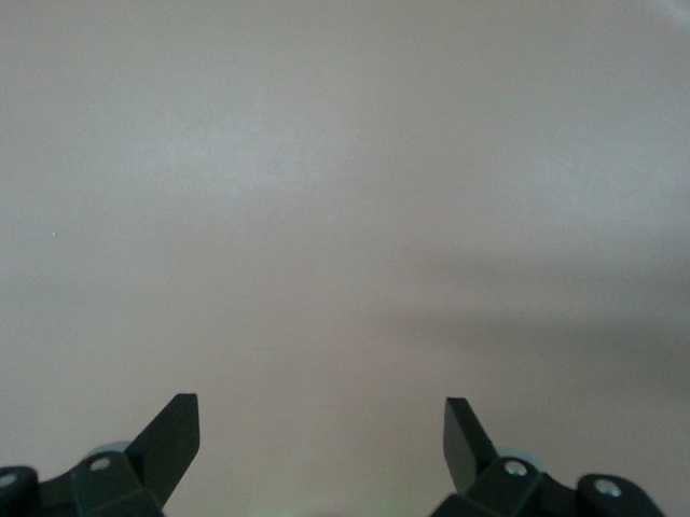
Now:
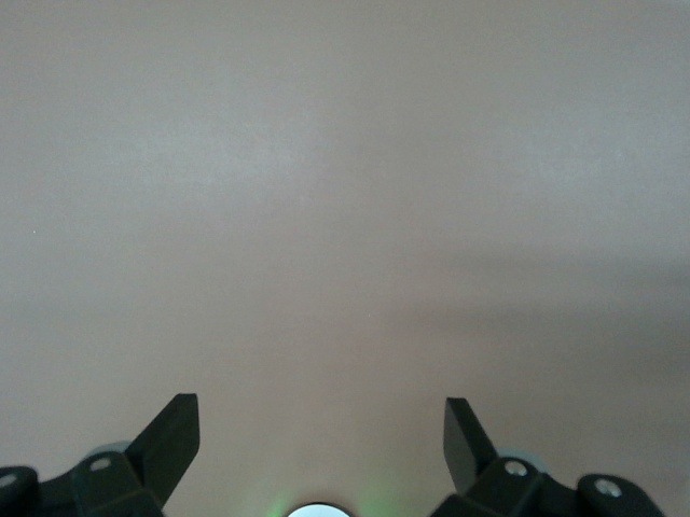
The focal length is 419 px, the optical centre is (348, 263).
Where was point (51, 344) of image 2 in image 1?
[63, 348]
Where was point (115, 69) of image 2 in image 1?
[149, 74]
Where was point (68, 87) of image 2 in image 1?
[100, 90]
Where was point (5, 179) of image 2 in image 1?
[30, 178]
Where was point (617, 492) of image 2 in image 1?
on the gripper
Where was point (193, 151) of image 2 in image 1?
[222, 161]
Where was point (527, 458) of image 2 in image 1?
on the gripper
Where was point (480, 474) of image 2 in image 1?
on the gripper
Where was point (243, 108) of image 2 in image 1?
[275, 121]
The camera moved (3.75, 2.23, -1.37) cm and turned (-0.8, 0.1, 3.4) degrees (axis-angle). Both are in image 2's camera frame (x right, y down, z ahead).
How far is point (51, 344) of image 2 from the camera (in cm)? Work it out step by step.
Same point in image 1: (63, 348)
Lens distortion: small
Corrected for the turn = (63, 348) rotated by (0.8, -0.1, -3.4) degrees = (68, 359)
Disparity in x = 68 - 51 = 17 px
Pixels from centre = 68 - 348 = -280 px
Depth = (focal length × move right - pixels from centre × move ahead) / disparity = (419 × 3.75 - (-280) × (-1.37)) / 17 = (1571.25 - 383.6) / 17 = 1187.65 / 17 = 69.9 cm
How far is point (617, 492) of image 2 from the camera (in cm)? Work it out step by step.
Same point in image 1: it moves with the camera, so can't triangulate
Estimated depth ≈ 9.4 cm
